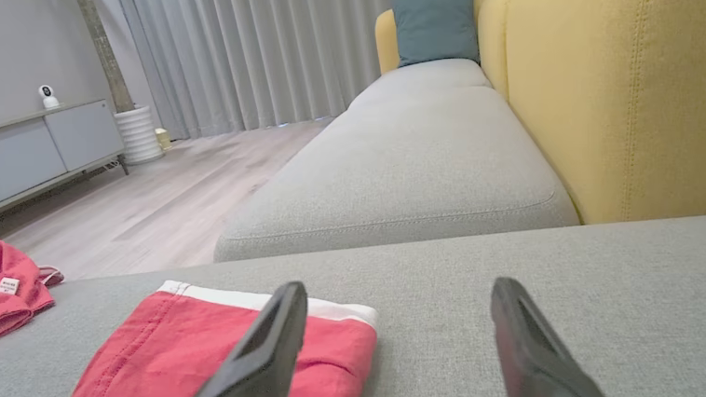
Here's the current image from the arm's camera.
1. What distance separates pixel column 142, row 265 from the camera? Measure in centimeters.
Roughly 162.7 centimeters.
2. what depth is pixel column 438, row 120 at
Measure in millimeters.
1059 millimeters, roughly.
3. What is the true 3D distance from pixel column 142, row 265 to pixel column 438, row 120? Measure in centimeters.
Best guess: 115.6 centimeters.
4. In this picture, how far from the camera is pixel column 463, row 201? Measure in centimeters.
I'd estimate 64.8 centimeters.
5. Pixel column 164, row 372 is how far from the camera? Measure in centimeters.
The camera is 25.6 centimeters from pixel column 164, row 372.
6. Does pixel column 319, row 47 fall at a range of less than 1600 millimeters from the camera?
No
